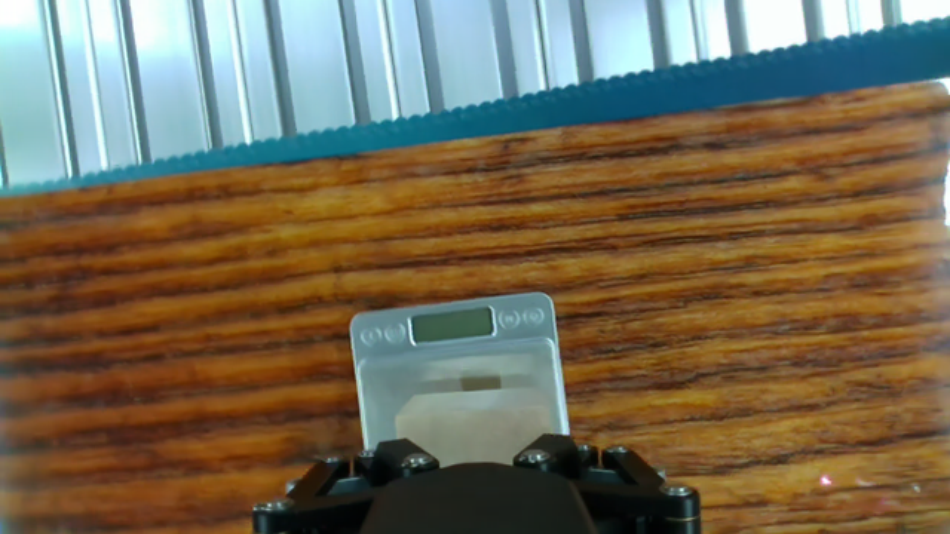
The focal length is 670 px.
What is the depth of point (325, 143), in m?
0.355
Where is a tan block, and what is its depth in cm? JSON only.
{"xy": [468, 424], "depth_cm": 34.3}
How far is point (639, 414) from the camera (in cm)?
35.2
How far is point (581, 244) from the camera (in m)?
0.352
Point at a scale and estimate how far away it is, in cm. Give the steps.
Position in the image: (451, 327)
Edge pixels: (359, 396), (559, 372)
Apparent span = sqrt((559 - 359)^2 + (396 - 372)^2) = 201 px
True span: about 10.3 cm
Depth = focal length * true span / apparent span = 670 * 10.3 / 201 = 34.3 cm
